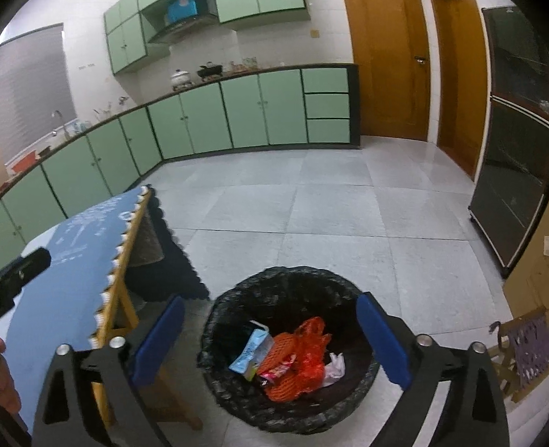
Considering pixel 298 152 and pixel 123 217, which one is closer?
pixel 123 217

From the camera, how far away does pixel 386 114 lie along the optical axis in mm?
2023

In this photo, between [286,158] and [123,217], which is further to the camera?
[286,158]

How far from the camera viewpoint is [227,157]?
2.091 meters

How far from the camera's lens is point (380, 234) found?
3.206 feet

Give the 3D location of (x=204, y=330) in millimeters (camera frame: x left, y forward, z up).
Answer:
(140, 390, -211)

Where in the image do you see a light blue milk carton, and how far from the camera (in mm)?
[250, 351], 429 mm

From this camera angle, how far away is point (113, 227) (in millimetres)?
351

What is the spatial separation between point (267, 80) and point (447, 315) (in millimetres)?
2010

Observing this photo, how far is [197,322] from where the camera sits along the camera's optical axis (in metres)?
0.731

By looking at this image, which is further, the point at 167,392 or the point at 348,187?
the point at 348,187

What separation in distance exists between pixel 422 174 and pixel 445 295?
43.92 inches

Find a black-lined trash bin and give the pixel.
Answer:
(234, 304)

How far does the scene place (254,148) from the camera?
2.078 metres

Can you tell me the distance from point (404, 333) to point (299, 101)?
6.471ft

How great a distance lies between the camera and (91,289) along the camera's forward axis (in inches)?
9.07

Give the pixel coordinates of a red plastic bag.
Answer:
(312, 351)

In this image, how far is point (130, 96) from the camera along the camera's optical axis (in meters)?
2.135

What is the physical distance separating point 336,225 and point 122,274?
0.963m

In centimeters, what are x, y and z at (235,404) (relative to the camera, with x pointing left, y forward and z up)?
(6.1, 26.4, -28.7)
